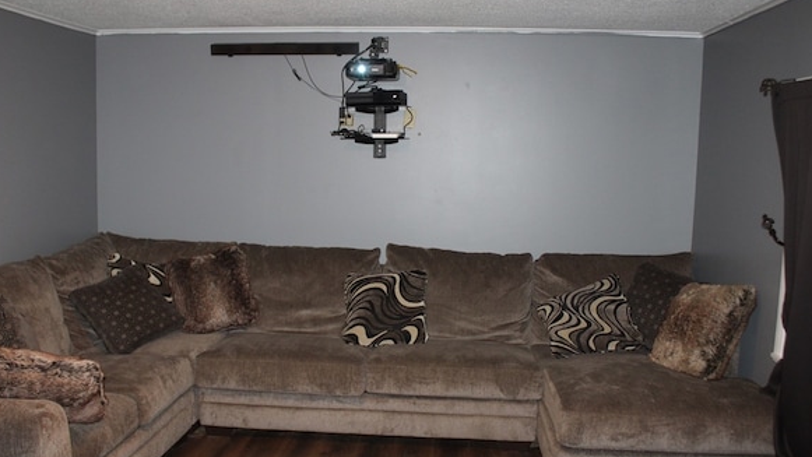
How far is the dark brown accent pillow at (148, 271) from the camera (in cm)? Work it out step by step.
Edge pixels: (106, 259), (170, 289)
True span ≈ 42.2 cm
Span in pixels = √((170 − 106)² + (289 − 259)²) = 71 px
Focal length ≈ 650 px
Depth = focal length × true span / span in pixels = 650 × 42.2 / 71 = 386.3 cm
